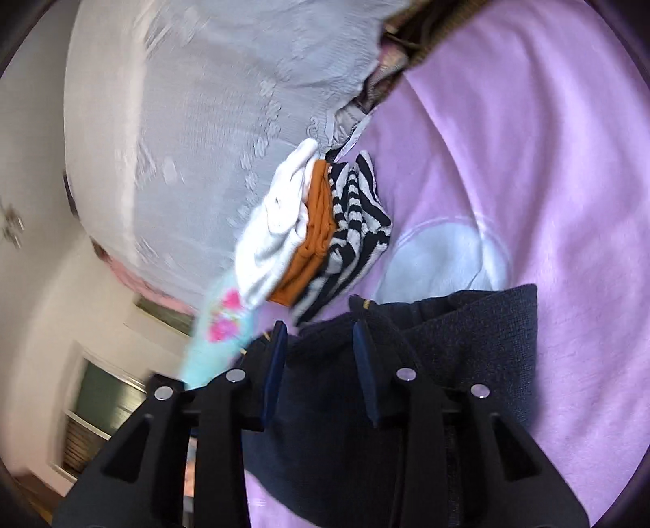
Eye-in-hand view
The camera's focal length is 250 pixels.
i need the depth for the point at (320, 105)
Approximately 17.6in.
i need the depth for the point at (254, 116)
Approximately 19.4in.
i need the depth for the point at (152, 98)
Approximately 17.6in.
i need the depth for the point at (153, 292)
Approximately 58.4in.
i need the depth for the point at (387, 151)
Approximately 12.1in.
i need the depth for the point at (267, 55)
Approximately 14.1in.
